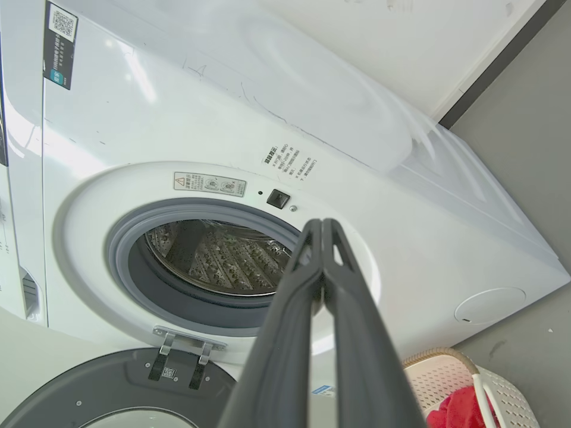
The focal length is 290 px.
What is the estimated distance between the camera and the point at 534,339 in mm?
437

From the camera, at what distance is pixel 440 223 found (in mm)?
342

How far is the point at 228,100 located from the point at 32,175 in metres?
0.255

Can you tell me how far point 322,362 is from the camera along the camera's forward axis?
1.948 ft

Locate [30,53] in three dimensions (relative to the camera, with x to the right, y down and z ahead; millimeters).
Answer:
(-219, -137, 264)

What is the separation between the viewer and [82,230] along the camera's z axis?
1.399ft

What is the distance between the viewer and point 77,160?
13.03 inches

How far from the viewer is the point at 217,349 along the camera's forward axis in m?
0.628

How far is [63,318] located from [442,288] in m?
0.662

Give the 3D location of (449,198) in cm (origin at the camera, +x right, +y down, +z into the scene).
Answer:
(21.6, -2.1, 36.6)

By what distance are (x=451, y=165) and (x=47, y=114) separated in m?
0.559

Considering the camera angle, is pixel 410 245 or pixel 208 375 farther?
pixel 208 375

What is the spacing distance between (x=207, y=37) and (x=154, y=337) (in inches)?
21.56

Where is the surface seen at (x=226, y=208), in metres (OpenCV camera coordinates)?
(-0.073, -0.007, 0.380)

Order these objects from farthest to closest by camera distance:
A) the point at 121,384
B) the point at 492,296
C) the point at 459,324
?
1. the point at 121,384
2. the point at 459,324
3. the point at 492,296

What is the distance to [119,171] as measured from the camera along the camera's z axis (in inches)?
13.75

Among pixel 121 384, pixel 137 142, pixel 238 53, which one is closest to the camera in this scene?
pixel 137 142

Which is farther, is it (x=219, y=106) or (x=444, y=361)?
(x=444, y=361)

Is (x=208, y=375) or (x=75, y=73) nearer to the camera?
(x=75, y=73)

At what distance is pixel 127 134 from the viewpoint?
0.996ft

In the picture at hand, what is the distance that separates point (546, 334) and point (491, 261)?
0.193m

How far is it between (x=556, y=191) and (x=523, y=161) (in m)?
0.112

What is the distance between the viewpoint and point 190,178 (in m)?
0.354
